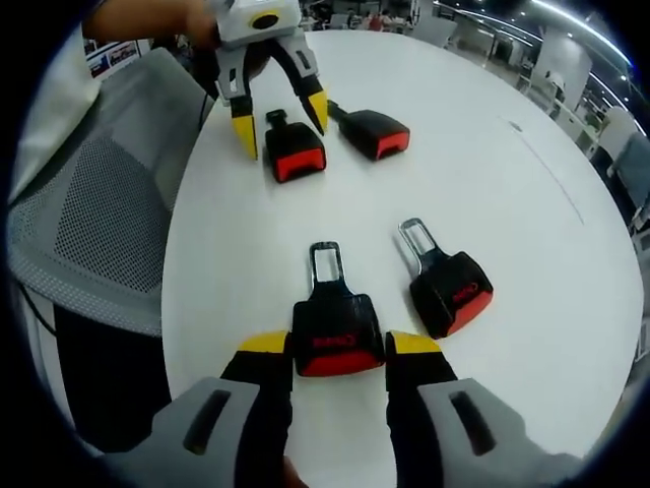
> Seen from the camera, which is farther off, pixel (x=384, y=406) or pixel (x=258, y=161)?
Pixel (x=258, y=161) is deeper.
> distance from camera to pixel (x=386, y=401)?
11.0cm or so.
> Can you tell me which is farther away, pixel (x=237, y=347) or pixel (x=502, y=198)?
Pixel (x=502, y=198) is more distant.
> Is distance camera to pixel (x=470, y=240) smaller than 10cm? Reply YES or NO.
NO.
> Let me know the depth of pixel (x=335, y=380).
11.8cm.
